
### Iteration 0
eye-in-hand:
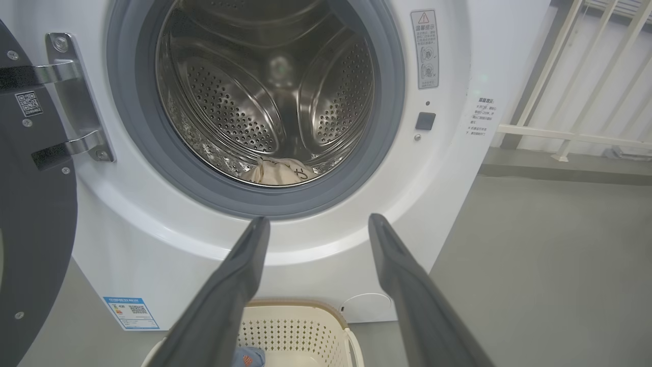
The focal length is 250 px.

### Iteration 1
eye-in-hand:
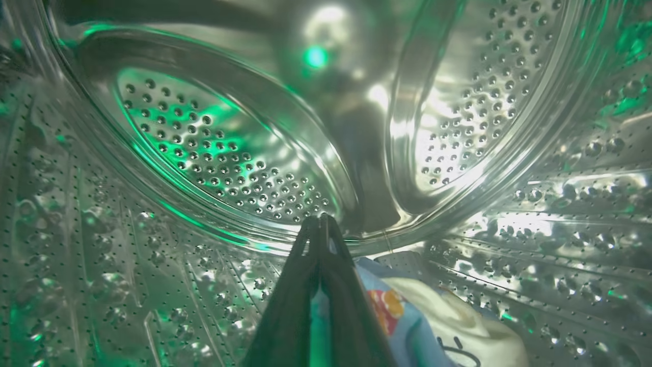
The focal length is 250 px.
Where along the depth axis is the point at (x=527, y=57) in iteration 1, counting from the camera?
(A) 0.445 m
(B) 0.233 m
(B) 0.233 m
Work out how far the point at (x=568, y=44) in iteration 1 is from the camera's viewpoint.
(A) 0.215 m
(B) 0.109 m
(A) 0.215 m
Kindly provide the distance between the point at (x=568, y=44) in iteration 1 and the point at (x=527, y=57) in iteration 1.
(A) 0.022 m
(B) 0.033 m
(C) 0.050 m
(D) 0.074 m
(B) 0.033 m
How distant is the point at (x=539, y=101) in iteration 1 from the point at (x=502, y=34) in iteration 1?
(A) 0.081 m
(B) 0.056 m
(A) 0.081 m
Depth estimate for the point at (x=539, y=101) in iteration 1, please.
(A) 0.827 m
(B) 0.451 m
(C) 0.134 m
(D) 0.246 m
(D) 0.246 m
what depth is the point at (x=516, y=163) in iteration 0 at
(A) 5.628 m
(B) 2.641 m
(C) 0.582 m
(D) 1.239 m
(D) 1.239 m
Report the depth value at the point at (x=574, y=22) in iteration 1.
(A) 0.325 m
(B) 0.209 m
(B) 0.209 m
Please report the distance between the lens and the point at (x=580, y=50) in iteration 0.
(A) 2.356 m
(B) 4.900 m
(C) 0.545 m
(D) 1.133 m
(D) 1.133 m
